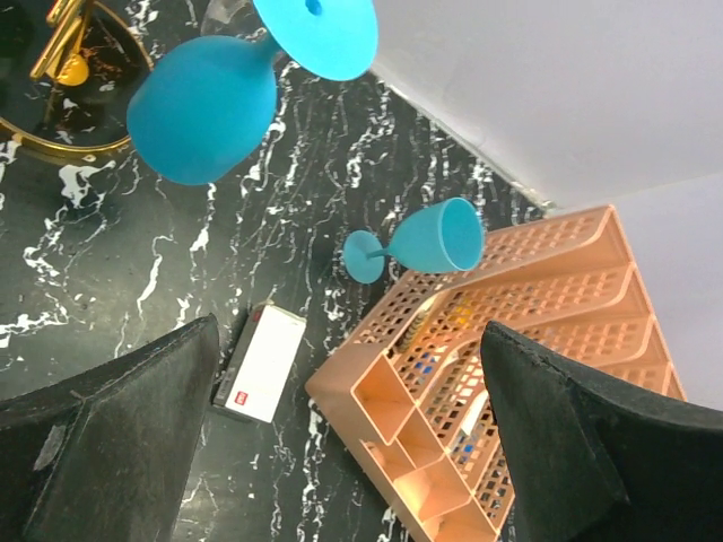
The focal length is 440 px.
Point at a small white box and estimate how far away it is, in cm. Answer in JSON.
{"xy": [250, 392], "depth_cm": 44.5}
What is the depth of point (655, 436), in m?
0.06
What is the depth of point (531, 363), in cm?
10.5
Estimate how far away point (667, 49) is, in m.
0.61
